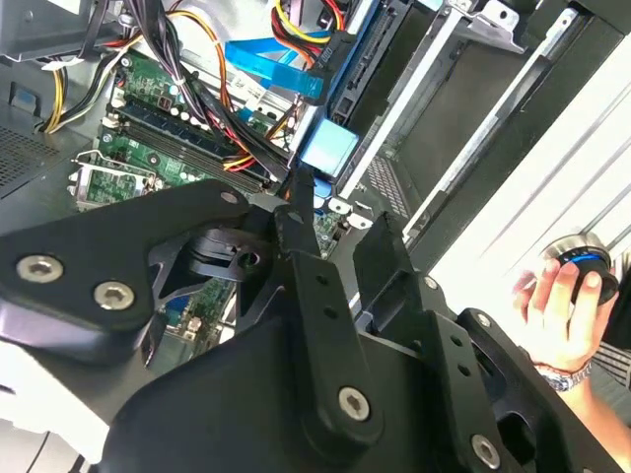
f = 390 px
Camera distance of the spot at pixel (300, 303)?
3.1 inches

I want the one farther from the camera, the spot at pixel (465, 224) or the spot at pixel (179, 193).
The spot at pixel (465, 224)

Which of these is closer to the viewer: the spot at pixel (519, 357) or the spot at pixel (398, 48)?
The spot at pixel (519, 357)

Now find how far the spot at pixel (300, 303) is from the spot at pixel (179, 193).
1.7 inches

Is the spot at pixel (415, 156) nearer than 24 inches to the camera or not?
Yes

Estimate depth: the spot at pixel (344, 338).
2.9 inches

